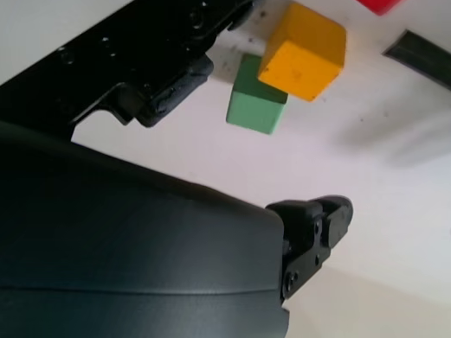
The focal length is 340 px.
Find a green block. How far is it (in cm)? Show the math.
Location: (256, 106)
Endpoints: (234, 87), (285, 101)
Apparent size = √((285 - 234)² + (101 - 87)²) = 53 px
Real size ≈ 4.5 cm
Depth = focal length × real size / apparent size = 340 × 4.5 / 53 = 28.9 cm
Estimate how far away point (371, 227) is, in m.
0.571
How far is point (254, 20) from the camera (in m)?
0.276
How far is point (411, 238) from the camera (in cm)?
57.7
